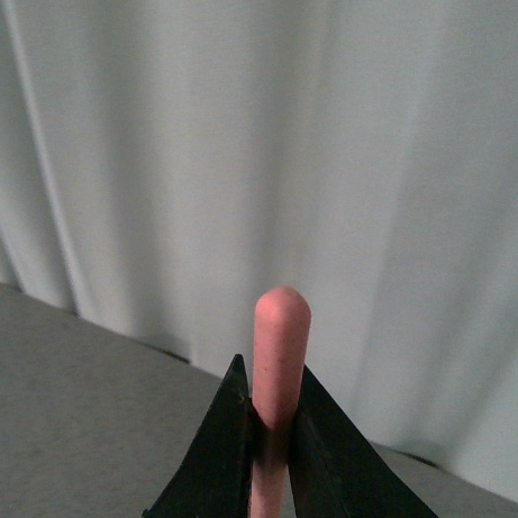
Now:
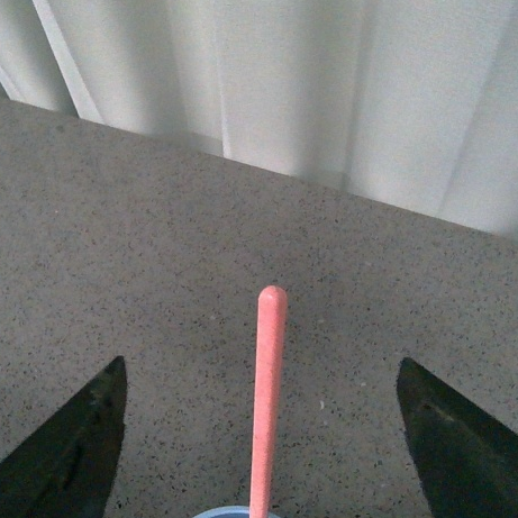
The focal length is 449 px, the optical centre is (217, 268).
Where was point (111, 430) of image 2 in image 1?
on the gripper
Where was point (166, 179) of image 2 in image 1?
[145, 380]
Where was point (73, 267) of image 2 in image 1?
[65, 456]
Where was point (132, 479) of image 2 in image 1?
out of view
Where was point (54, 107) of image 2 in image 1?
[60, 305]
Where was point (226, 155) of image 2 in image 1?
[193, 363]
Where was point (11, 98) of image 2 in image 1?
[27, 293]
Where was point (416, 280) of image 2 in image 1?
hidden
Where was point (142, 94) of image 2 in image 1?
[132, 309]
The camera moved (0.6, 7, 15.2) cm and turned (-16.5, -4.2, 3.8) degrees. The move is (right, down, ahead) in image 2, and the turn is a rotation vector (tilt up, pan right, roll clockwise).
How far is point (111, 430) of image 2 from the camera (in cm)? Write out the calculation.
Match in image 1: it moves with the camera, so can't triangulate
Estimated depth ≈ 8.7 cm
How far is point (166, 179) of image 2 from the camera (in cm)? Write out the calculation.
Match in image 1: (145, 380)
Lens distortion: small
With the camera's turn undone = (145, 380) rotated by (16.5, 4.2, -3.8) degrees = (183, 251)
Shift in y = 251 - 179 = 72 px
Pixels from centre = 251 - 268 = -17 px
Depth = (focal length × move down - pixels from centre × move ahead) / shift = (449 × 7 - (-17) × 15.2) / 72 = (3143 - (-258.4)) / 72 = 3401.4 / 72 = 47.2 cm
